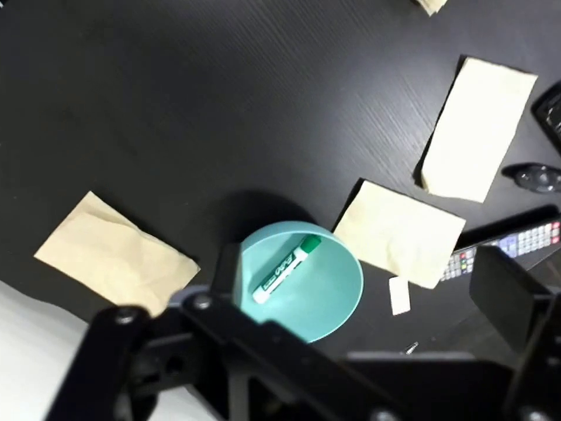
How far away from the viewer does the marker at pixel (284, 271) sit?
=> 21.1 inches, roughly.
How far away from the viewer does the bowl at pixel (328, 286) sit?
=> 22.5 inches, roughly.
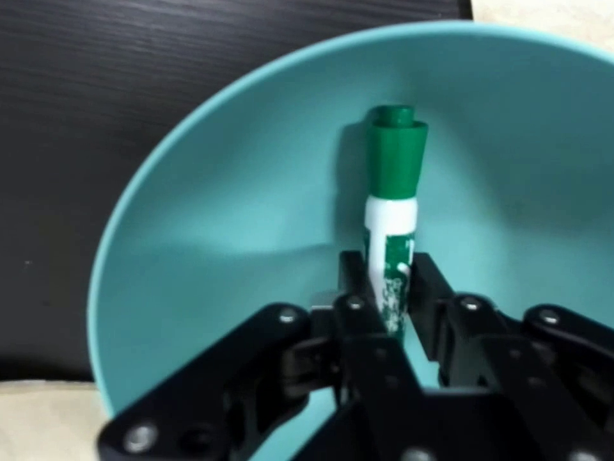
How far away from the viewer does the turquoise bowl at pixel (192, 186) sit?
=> 4.9 inches, roughly.
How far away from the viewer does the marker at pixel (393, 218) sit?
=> 5.7 inches, roughly.
